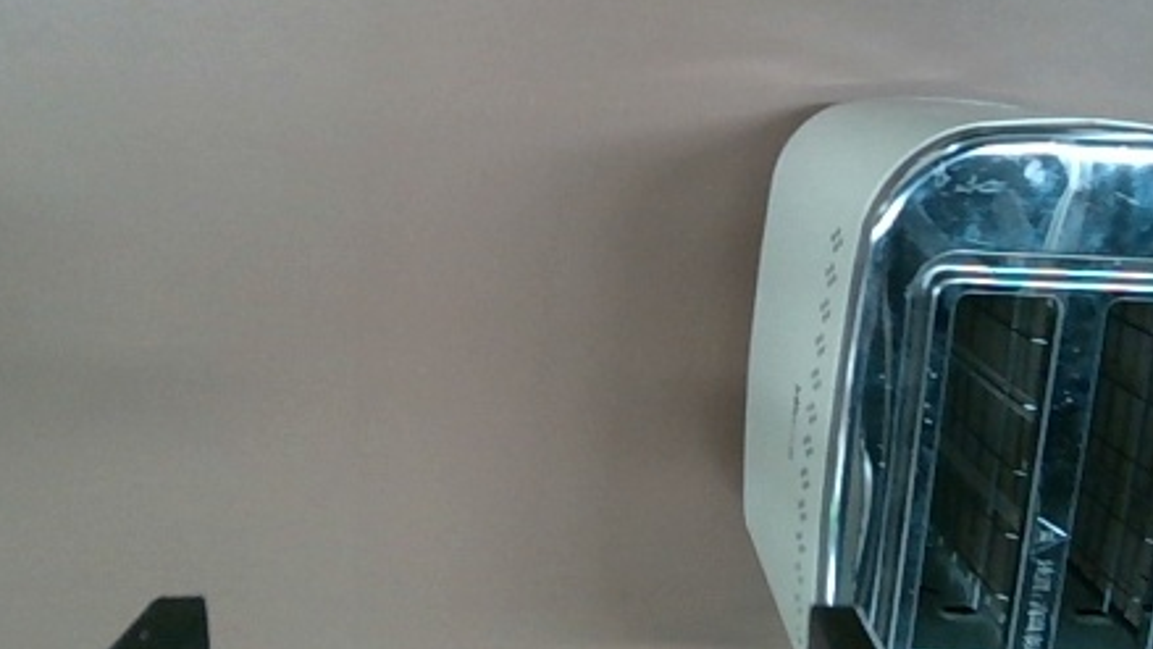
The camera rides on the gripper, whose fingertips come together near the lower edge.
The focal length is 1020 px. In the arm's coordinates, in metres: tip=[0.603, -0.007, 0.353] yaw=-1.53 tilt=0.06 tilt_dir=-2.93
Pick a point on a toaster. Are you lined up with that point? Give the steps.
Toaster: at (1025, 411)
Where the gripper would land: (548, 250)
Error right in the picture: about 0.170 m
Error up in the picture: about -0.031 m
Picture right, in the arm's axes = (cos(yaw), sin(yaw)) = (cos(-1.53), sin(-1.53)) = (0.041, -0.999)
Picture up, in the arm's axes = (-sin(yaw), cos(yaw)) = (0.999, 0.041)
Move = error right * picture right + error up * picture up = 0.170 * (0.041, -0.999) + (-0.031) * (0.999, 0.041) = (-0.024, -0.171) m
Target = tip + move = (0.603, -0.007) + (-0.024, -0.171) = (0.579, -0.178) m
Distance to move = sqrt((-0.024)^2 + (-0.171)^2) = 0.173 m
Lined up (within 0.02 m)? 0.173 >= 0.02, so no
